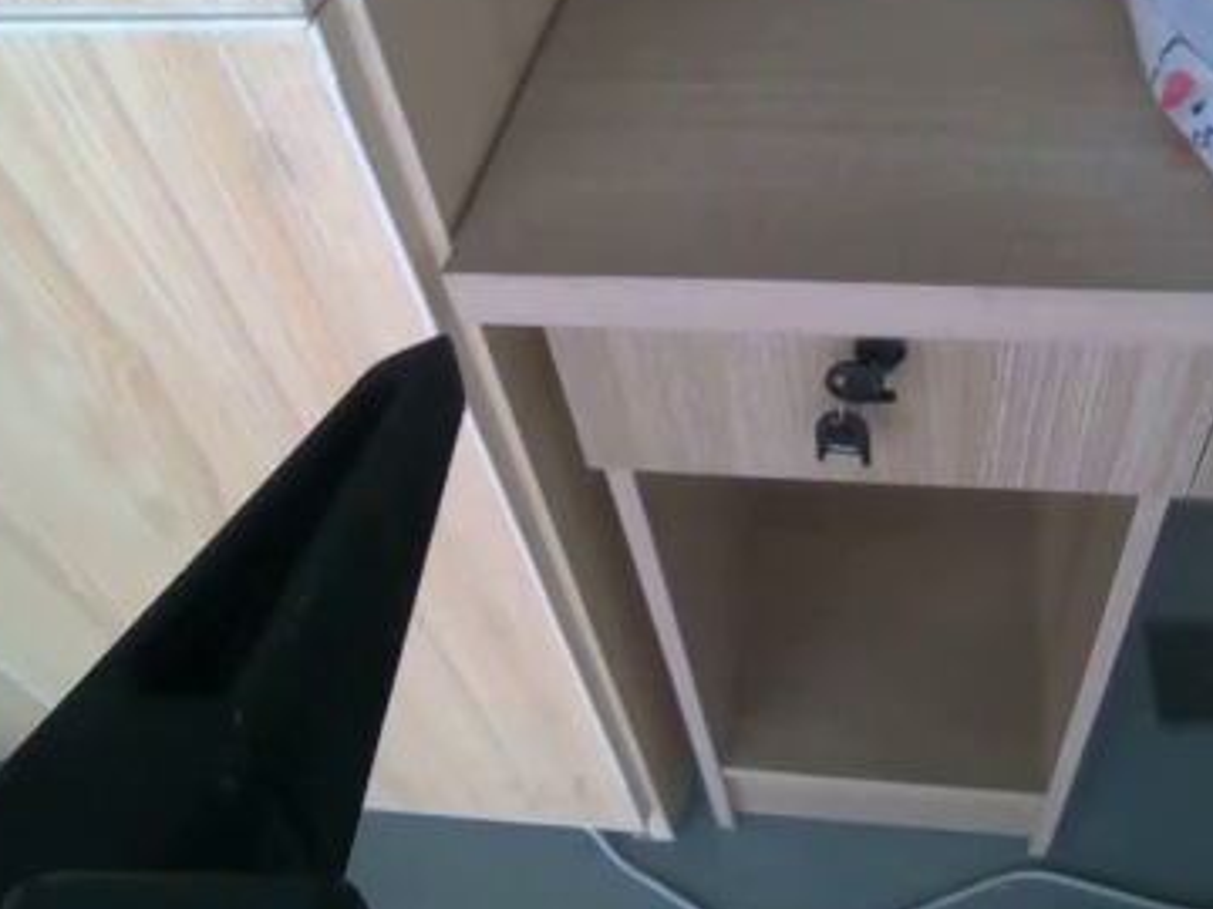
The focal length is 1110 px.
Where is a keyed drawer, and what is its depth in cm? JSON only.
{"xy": [1015, 415], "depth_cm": 49.4}
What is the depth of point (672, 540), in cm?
67.7
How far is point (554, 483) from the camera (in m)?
0.591
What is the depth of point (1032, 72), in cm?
51.0
